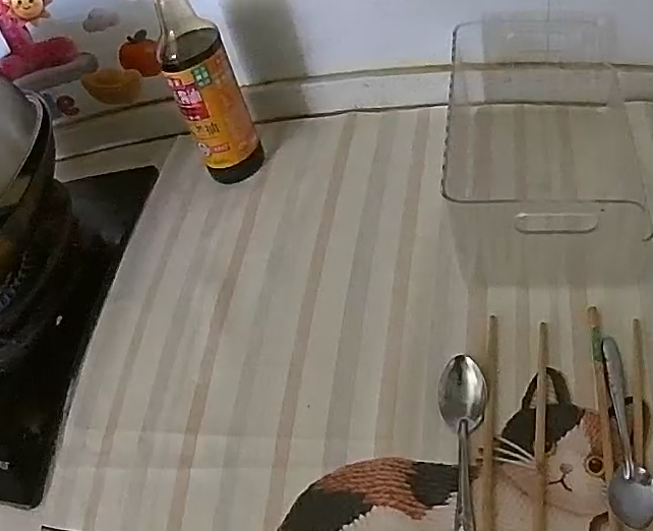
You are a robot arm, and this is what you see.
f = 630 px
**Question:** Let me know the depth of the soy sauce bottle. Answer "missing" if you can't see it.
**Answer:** 61.7cm

